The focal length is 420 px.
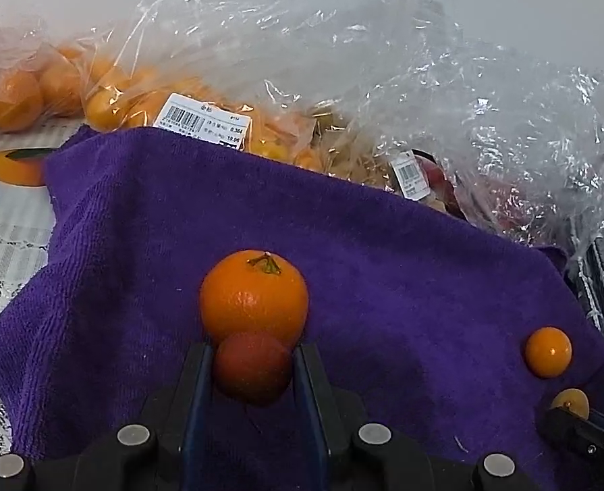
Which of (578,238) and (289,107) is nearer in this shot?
(289,107)

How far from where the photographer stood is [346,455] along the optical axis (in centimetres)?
7.6

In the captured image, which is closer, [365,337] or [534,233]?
[365,337]

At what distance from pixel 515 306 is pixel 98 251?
279mm

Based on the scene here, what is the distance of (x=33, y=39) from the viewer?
0.656 ft

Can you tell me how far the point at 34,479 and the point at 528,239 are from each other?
38.3 cm

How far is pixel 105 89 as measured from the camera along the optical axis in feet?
0.770

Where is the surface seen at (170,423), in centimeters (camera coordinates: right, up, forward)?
(-2.7, -3.8, 7.9)

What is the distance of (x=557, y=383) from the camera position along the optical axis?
239 millimetres

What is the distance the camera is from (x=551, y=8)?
1.208ft

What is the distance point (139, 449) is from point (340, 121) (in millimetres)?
280

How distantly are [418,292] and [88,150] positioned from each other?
8.07 inches

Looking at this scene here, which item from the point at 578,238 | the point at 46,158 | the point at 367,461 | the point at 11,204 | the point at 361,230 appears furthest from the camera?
the point at 578,238

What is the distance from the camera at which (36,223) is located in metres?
0.169

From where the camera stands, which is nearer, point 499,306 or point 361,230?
point 361,230

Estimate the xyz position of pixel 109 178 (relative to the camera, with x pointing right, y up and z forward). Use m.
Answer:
(-0.081, 0.029, 0.161)

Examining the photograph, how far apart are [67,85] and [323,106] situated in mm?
189

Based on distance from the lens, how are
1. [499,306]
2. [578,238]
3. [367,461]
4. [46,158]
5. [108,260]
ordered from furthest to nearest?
[578,238]
[499,306]
[46,158]
[108,260]
[367,461]

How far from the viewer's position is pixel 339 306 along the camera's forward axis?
8.22 inches

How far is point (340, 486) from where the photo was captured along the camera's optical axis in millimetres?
71

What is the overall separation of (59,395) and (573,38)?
1.988 ft

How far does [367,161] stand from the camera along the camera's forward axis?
0.291 m

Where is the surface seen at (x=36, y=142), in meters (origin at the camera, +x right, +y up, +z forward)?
(-0.161, 0.065, 0.212)
